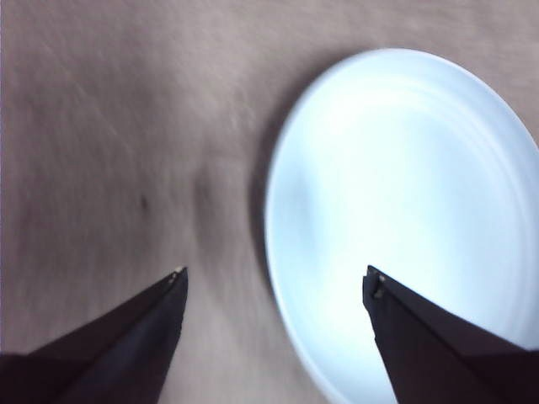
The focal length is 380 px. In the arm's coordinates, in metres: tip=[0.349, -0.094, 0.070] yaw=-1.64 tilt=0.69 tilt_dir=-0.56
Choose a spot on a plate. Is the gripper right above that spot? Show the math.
Plate: pixel (404, 218)
Where the gripper would land: (233, 284)
Offset right in the picture ≈ 0.100 m
Offset up in the picture ≈ 0.037 m
Picture right, in the arm's axes = (cos(yaw), sin(yaw)) = (cos(-1.64), sin(-1.64)) = (-0.069, -0.998)
Picture up, in the arm's axes = (-sin(yaw), cos(yaw)) = (0.998, -0.069)
Move = offset right × picture right + offset up × picture up = 0.100 × (-0.069, -0.998) + 0.037 × (0.998, -0.069) = (0.030, -0.102) m
Target = tip + move = (0.349, -0.094) + (0.030, -0.102) = (0.379, -0.196) m
Length of the move = √(0.030² + (-0.102)²) = 0.106 m
Lined up (within 0.02 m)? 0.106 ≥ 0.02, so no
